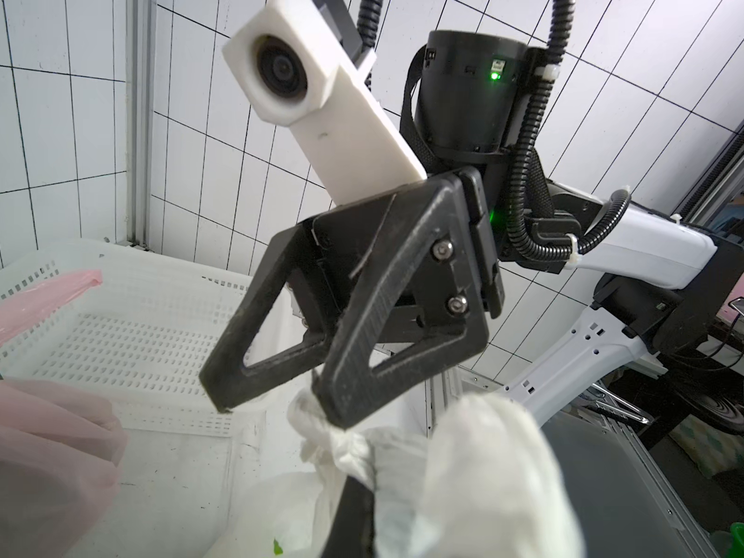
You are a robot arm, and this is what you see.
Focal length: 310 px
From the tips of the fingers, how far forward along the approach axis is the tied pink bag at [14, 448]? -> 9 cm
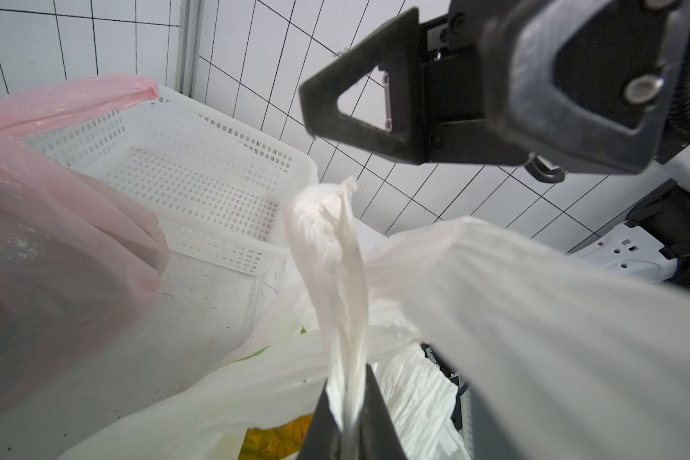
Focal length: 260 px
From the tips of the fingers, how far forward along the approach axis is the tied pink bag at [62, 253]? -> 11 cm
